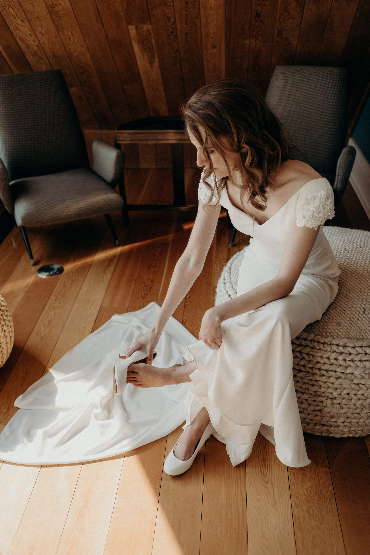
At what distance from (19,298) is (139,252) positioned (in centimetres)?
75

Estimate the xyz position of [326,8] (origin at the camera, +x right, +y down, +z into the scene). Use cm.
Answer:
(79, -149, 224)

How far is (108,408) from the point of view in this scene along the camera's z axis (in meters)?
1.56

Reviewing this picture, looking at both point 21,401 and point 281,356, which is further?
point 21,401

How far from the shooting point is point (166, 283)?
2.24m

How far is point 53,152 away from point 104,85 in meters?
0.71

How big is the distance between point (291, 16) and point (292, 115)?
53 centimetres

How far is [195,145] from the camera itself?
1.19 m

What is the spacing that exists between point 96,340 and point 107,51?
195 cm

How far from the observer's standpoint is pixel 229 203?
142 cm

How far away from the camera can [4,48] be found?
274 centimetres

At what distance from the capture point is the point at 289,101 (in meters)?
2.49

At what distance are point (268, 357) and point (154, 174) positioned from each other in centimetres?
259

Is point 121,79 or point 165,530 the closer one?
point 165,530

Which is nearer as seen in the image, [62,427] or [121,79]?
[62,427]

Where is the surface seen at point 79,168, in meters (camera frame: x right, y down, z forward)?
(-0.73, -0.75, 2.77)

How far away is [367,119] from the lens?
2832 millimetres

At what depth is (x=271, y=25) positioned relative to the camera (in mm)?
2369

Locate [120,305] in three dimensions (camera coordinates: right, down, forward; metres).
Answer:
(-0.34, 0.15, 2.10)

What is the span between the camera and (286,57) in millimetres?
2596

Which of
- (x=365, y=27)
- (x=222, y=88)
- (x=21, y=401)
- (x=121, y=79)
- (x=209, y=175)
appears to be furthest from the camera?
(x=121, y=79)

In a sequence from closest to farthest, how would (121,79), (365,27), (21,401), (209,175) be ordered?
1. (209,175)
2. (21,401)
3. (365,27)
4. (121,79)

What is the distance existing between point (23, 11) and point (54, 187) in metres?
1.08
